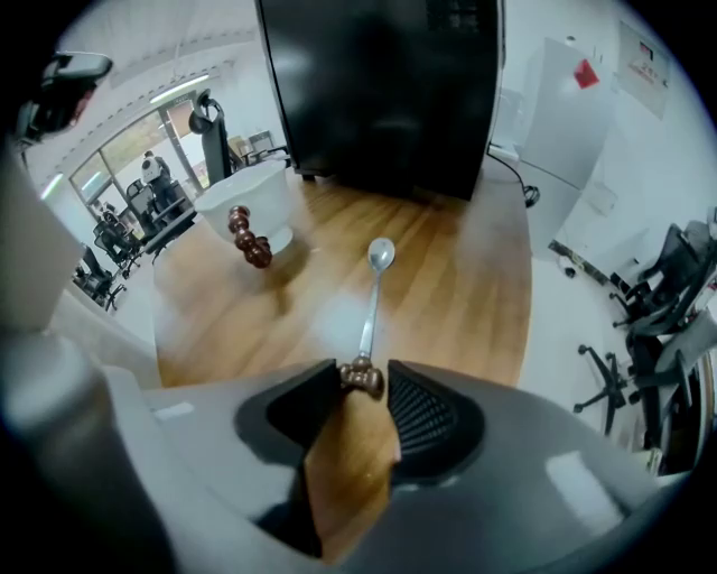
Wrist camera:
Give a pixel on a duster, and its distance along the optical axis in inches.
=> The camera can't see the duster from here.
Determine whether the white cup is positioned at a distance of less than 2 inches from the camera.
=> no
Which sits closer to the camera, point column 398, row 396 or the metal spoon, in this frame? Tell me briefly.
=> Point column 398, row 396, it seems.
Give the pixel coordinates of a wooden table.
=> column 471, row 280
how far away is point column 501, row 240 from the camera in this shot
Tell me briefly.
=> That's 6.8 inches.
